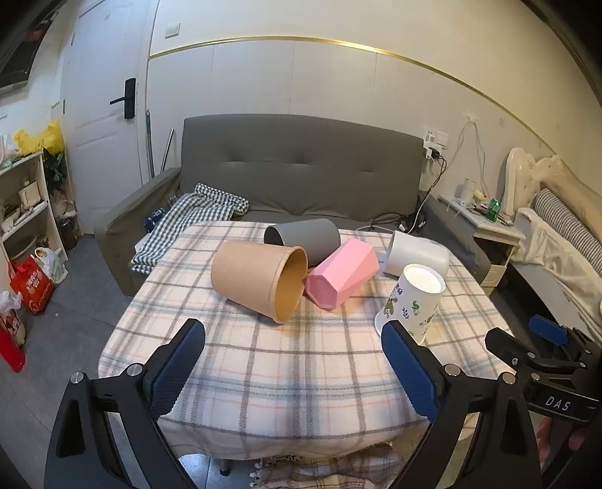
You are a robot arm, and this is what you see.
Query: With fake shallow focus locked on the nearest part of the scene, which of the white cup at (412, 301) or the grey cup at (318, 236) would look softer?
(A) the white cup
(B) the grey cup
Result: B
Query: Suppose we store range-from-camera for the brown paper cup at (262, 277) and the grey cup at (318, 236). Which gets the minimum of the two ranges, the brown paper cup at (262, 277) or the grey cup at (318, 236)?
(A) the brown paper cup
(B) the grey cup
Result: A
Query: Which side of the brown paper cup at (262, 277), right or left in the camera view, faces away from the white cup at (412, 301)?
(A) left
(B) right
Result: A
